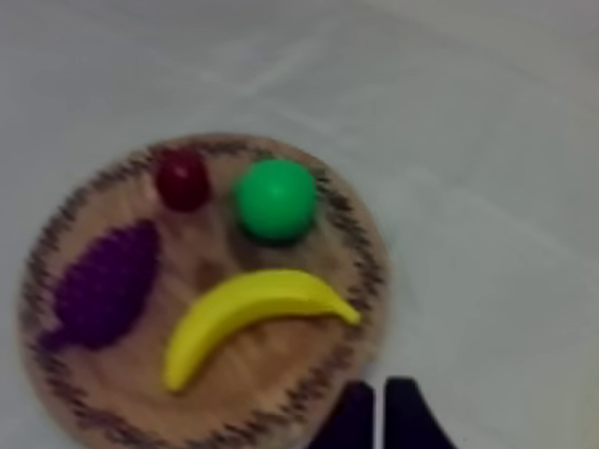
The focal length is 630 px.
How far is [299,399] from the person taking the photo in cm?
41.8

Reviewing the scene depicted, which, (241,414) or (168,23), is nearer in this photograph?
(241,414)

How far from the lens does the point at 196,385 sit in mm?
440

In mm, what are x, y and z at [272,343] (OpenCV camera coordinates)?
(-20, 85, 446)

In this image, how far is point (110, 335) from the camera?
45.3 centimetres

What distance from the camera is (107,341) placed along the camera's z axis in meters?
0.453

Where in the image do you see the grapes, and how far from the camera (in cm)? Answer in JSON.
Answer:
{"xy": [104, 285], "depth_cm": 45.4}

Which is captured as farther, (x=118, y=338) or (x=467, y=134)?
(x=467, y=134)

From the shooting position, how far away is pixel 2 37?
73.7cm

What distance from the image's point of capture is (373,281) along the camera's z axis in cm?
46.6

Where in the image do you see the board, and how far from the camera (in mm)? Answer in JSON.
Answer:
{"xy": [150, 390], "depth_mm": 442}

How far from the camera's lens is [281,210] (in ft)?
1.542

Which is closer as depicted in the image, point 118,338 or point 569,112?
point 118,338

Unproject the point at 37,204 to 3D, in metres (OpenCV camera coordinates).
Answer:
(-0.253, -0.021, 0.567)

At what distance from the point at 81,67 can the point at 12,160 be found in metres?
0.139

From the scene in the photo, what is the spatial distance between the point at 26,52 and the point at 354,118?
43.3cm

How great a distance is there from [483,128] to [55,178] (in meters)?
0.408

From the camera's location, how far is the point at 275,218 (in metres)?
0.473

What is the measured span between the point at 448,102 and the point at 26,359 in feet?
1.408
